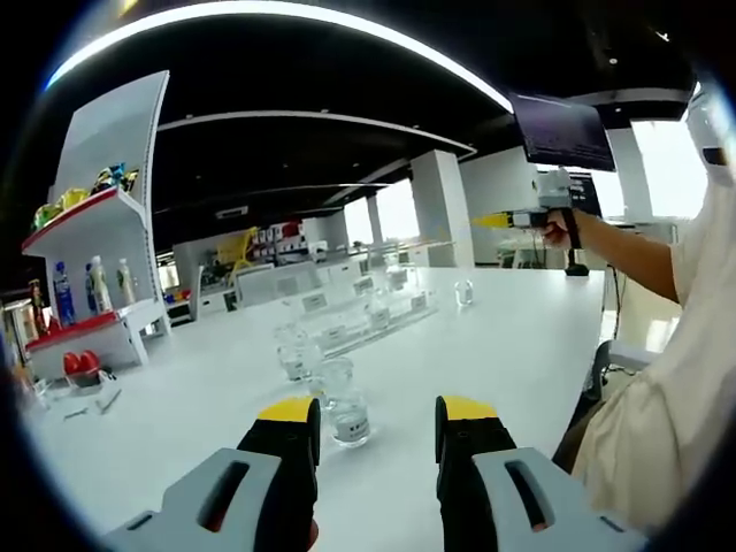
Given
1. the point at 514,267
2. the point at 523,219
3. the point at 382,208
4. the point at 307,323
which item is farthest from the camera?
the point at 382,208

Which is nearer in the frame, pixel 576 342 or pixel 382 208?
pixel 576 342

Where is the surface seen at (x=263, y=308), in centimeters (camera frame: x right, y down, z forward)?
(-50.3, 12.7, 100.8)

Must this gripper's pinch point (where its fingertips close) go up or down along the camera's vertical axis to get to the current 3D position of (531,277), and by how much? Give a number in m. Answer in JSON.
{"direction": "up", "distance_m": 0.060}

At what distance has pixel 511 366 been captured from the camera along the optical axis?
0.950 ft

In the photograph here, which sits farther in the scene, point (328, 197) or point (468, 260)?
point (328, 197)

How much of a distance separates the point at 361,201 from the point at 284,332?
5.54m

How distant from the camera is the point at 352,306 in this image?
1.631 ft

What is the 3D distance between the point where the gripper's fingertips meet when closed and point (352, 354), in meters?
0.32

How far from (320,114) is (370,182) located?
295.5cm

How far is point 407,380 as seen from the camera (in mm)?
322

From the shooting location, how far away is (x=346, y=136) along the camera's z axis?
3408 millimetres

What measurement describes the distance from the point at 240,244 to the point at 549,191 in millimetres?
2797

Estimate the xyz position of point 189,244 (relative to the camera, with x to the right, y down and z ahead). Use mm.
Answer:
(-4390, -849, 4444)

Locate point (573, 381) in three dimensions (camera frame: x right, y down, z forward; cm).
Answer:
(24.4, 12.4, 20.7)

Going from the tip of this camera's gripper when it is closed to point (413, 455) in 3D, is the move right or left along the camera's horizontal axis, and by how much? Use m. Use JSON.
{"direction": "right", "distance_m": 0.038}

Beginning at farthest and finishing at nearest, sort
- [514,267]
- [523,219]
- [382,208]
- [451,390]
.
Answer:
[382,208], [514,267], [523,219], [451,390]

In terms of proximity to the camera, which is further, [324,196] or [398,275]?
[324,196]

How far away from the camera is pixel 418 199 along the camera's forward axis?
4781mm

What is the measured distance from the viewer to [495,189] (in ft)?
15.07

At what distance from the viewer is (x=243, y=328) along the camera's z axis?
72.4 centimetres

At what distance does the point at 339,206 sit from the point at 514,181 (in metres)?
4.05

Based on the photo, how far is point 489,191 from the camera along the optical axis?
471.5 cm

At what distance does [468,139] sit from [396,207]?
7.440 feet

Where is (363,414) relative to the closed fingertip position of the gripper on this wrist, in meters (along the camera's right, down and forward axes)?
(-0.009, 0.080, 0.088)

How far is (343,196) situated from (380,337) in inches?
218.11

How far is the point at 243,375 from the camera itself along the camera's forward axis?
1.278ft
